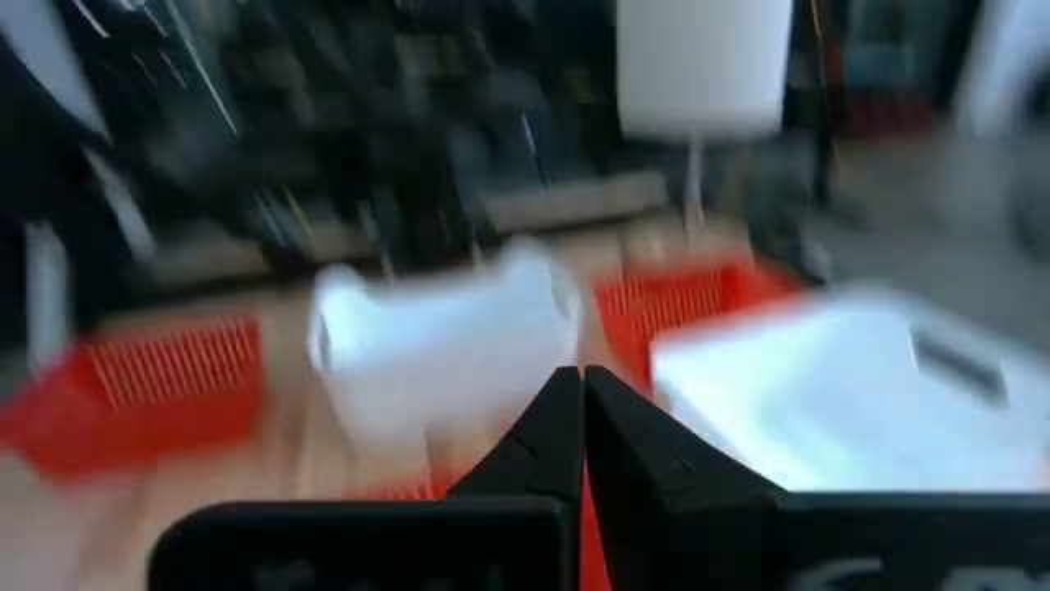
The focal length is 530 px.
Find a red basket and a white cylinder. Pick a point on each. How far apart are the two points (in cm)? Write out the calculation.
Red basket: at (169, 378), depth ≈ 44.8 cm
White cylinder: at (701, 48), depth ≈ 45.4 cm
Offset across the image ≈ 53.3 cm
Depth offset = 45.4 - 44.8 = 0.6 cm
Straight-line distance = √(offset across the image² + depth offset²) = √(53.3² + 0.6²) = 53.3 cm
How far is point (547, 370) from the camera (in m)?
0.393
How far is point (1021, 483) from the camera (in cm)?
27.5
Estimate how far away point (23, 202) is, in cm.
50.9
